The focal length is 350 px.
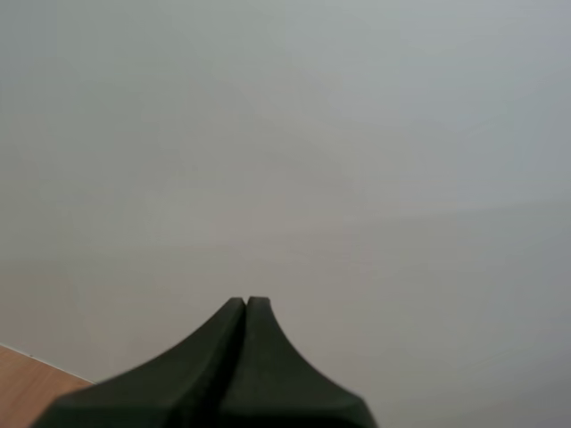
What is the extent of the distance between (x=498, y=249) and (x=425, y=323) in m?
0.09

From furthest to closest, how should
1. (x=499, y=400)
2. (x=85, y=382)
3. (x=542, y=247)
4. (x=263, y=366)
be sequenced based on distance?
1. (x=85, y=382)
2. (x=499, y=400)
3. (x=542, y=247)
4. (x=263, y=366)

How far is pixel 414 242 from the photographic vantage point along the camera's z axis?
0.875ft

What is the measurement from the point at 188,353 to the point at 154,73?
210 millimetres

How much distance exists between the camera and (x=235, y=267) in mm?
307

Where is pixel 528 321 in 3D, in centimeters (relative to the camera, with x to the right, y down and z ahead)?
(20.6, 8.9, 29.3)

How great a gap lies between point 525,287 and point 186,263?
287 mm

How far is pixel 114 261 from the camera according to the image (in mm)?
328

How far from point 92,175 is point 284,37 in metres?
0.19

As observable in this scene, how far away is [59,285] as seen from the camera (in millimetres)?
361

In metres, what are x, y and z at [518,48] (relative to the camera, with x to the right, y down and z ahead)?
(0.131, -0.096, 0.195)

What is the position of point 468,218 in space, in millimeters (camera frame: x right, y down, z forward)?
(132, 1, 251)

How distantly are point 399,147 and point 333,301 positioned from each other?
0.493 ft

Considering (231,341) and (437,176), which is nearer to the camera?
(231,341)

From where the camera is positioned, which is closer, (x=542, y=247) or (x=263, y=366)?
(x=263, y=366)

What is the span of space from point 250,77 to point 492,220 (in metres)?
0.20

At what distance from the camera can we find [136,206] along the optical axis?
28.9 centimetres

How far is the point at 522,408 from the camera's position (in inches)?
13.82

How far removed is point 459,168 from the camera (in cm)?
23.2

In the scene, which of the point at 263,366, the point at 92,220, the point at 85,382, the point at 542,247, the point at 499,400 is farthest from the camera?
the point at 85,382

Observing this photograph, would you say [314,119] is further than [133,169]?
No

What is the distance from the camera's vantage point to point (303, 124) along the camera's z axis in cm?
23.2

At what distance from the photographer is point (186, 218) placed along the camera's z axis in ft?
0.94
